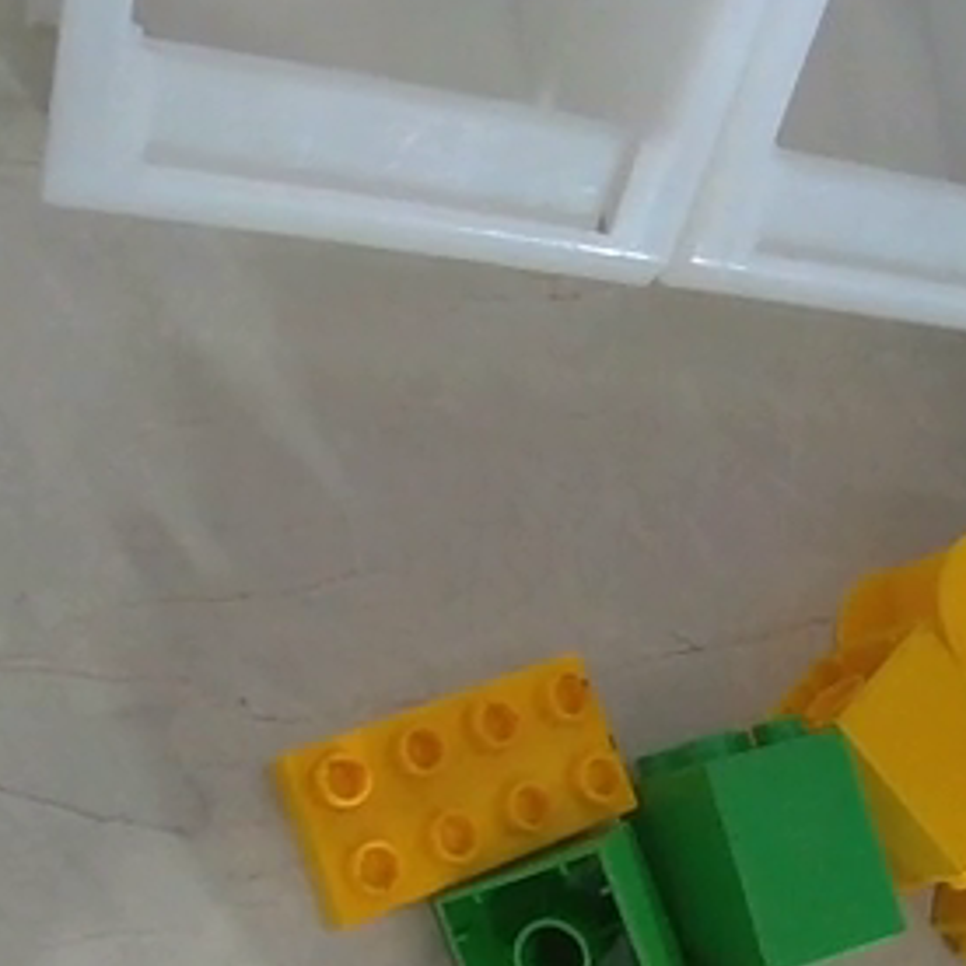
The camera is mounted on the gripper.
(1) Give me the depth of the small green brick at (561, 939).
Solution: Around 24.0 cm
(2) Give your best guess for how wide the yellow two-by-four brick at (453, 789) is.
Solution: Around 3.1 cm
(3) Give me the depth of the yellow two-by-four brick at (453, 789).
Solution: Around 24.5 cm
(4) So how far is the yellow two-by-four brick at (453, 789) from the small green brick at (561, 939)?
Solution: Around 3.2 cm
